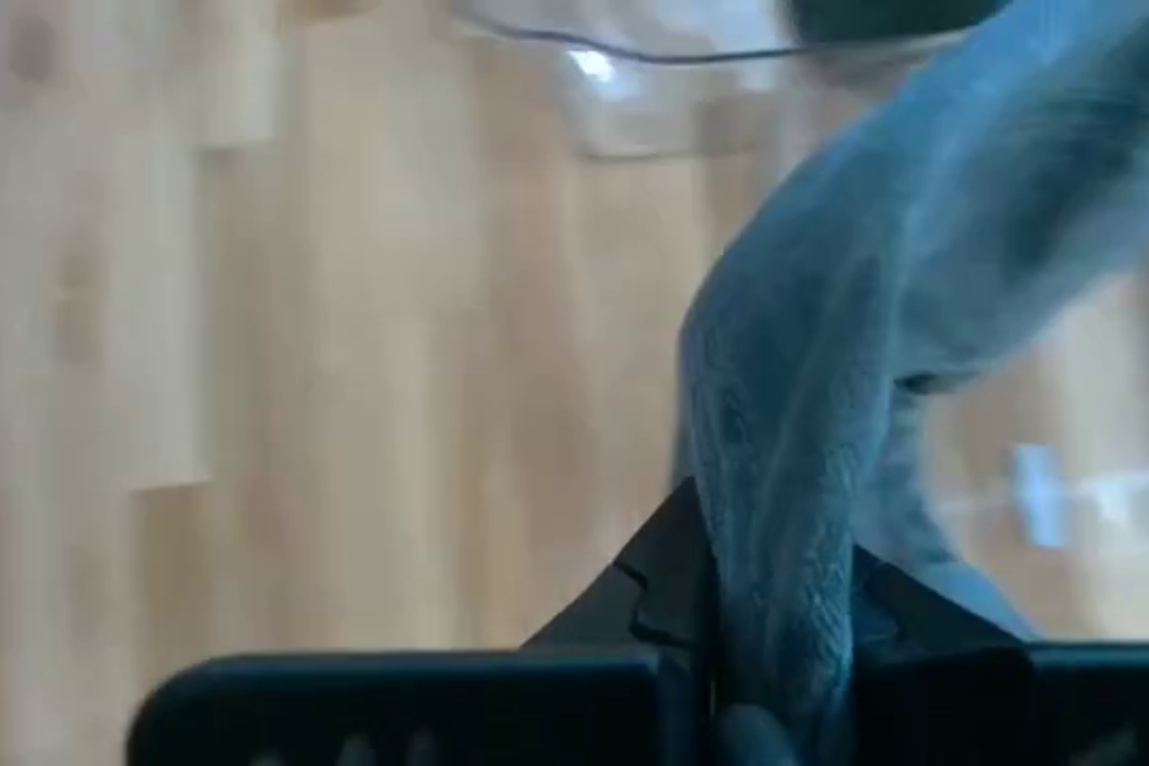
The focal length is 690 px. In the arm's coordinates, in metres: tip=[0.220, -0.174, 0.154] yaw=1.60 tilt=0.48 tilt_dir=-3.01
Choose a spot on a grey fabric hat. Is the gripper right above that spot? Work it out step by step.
Grey fabric hat: at (826, 428)
Going straight down, the gripper lands at: (713, 482)
Offset right in the picture ≈ 0.008 m
Offset up in the picture ≈ 0.009 m
Picture right, in the arm's axes = (cos(yaw), sin(yaw)) = (cos(1.60), sin(1.60)) = (-0.029, 1.000)
Picture up, in the arm's axes = (-sin(yaw), cos(yaw)) = (-1.000, -0.029)
Move = offset right × picture right + offset up × picture up = 0.008 × (-0.029, 1.000) + 0.009 × (-1.000, -0.029) = (-0.009, 0.008) m
Goal = tip + move = (0.220, -0.174) + (-0.009, 0.008) = (0.211, -0.166) m
Distance to move = √((-0.009)² + 0.008²) = 0.012 m
Lined up (within 0.02 m)? 0.012 < 0.02, so yes
